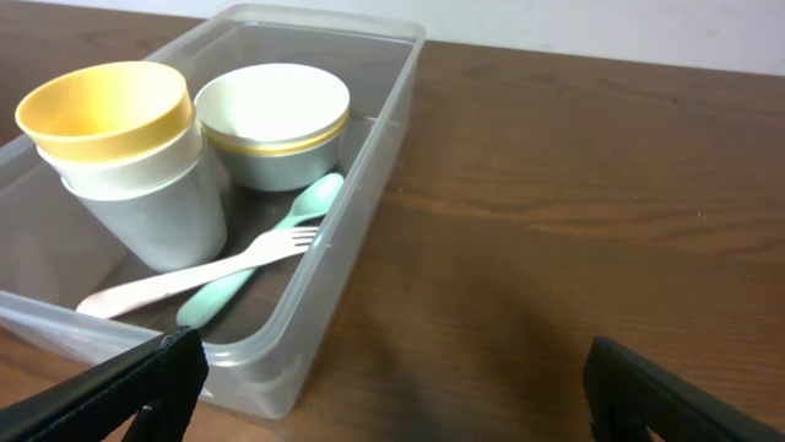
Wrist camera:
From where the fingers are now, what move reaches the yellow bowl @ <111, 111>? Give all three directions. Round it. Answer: 16 centimeters left, 3 centimeters up and 15 centimeters forward
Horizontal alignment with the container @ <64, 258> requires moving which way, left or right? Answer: left
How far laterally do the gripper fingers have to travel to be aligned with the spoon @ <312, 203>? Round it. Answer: 6 centimeters left
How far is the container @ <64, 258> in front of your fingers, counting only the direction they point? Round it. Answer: 13 centimeters
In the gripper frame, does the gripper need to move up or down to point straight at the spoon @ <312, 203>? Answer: down
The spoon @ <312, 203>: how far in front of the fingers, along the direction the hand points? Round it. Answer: 21 centimeters
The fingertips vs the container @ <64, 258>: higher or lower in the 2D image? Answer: lower
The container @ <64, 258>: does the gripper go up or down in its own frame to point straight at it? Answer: down
